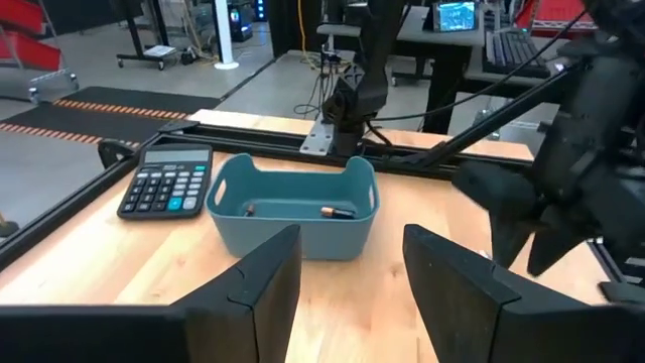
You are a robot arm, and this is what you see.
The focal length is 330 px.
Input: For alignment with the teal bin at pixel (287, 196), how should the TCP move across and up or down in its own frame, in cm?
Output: 6.8 centimeters left, then 13.1 centimeters down
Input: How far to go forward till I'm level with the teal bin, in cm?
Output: around 36.6 centimeters
